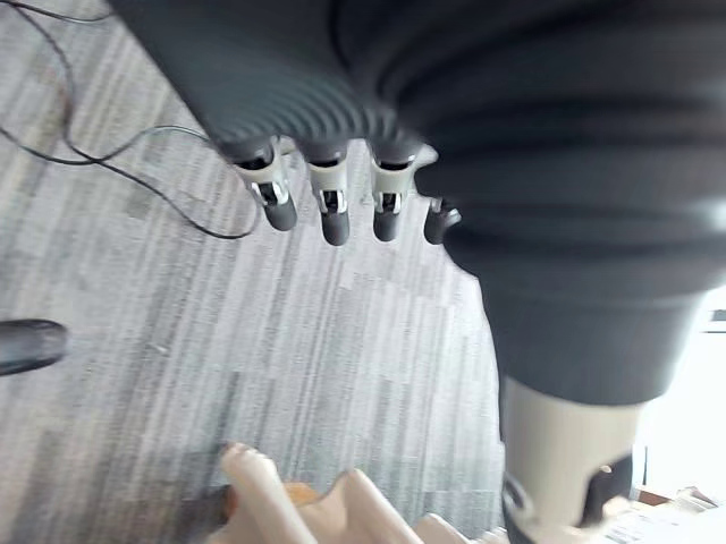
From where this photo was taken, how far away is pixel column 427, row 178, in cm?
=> 6.1 cm
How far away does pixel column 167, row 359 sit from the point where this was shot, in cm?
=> 50.2 cm
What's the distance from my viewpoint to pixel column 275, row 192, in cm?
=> 14.9 cm
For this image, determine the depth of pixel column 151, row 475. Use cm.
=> 48.5 cm
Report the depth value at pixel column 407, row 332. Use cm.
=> 78.4 cm
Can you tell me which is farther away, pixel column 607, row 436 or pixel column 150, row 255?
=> pixel column 150, row 255
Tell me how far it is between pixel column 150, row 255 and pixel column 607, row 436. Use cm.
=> 56.8 cm
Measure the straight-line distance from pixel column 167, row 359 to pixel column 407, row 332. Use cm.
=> 47.5 cm
